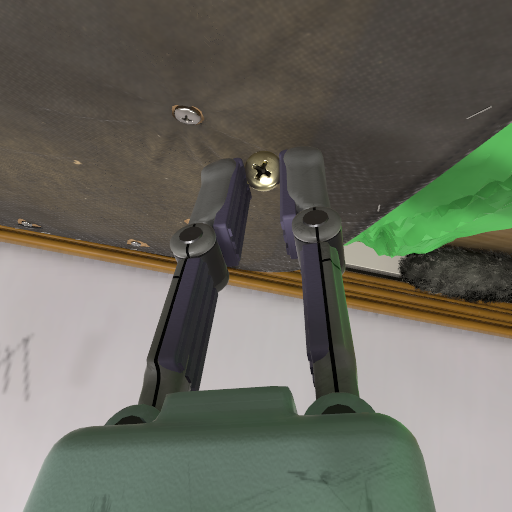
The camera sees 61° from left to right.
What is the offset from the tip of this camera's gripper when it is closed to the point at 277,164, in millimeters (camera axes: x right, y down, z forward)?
(5, -13, 7)

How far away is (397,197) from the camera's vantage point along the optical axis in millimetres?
250

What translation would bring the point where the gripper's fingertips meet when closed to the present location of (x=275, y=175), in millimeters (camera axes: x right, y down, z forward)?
(4, -9, 8)

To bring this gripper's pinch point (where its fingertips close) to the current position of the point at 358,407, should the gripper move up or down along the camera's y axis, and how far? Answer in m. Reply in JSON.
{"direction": "down", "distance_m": 0.039}

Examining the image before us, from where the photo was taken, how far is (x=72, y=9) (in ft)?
0.507

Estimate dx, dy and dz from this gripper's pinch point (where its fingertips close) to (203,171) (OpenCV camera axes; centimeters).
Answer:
(-1.8, -1.0, 0.5)

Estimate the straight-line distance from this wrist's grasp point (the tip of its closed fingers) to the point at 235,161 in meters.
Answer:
0.018

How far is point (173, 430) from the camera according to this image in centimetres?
6.1

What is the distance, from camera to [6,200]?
0.378 meters

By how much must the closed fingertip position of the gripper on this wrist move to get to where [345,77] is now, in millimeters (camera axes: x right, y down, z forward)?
(32, -52, 35)

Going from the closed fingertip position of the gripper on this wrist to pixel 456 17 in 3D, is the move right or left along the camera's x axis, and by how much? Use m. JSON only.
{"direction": "right", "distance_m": 0.059}

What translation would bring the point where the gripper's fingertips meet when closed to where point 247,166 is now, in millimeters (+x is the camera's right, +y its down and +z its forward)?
(-5, -13, 10)

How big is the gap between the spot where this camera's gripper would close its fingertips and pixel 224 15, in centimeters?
6.9

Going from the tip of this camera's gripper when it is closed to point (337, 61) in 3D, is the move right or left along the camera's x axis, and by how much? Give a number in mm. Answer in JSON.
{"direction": "right", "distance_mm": 28}

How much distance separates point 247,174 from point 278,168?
0.010m

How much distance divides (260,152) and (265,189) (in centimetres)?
1.2

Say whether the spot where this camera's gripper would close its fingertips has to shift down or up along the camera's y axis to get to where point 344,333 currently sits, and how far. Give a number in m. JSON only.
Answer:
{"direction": "down", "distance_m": 0.030}

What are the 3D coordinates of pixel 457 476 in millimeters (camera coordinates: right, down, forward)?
(267, 292, 569)

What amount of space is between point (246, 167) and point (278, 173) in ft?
0.035

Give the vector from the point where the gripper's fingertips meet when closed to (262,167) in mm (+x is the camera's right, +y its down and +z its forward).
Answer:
(0, -12, 9)
